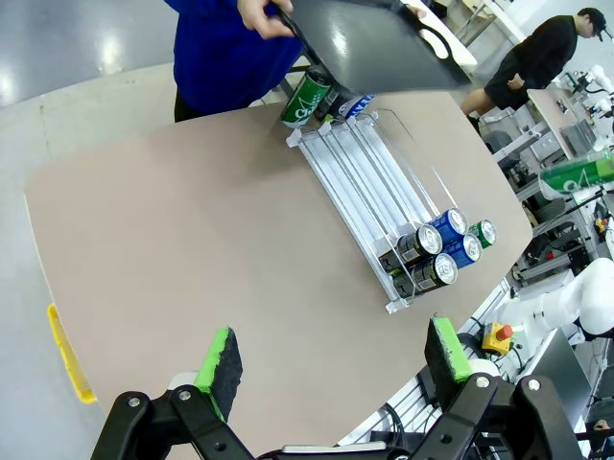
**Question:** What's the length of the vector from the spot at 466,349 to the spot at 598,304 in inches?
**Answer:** Roughly 15 in

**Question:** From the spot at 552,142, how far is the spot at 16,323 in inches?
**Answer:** Roughly 188 in

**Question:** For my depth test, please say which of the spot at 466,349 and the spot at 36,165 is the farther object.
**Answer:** The spot at 36,165

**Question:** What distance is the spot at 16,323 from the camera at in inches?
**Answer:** Roughly 37 in

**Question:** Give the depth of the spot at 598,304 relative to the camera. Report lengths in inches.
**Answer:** Roughly 25 in

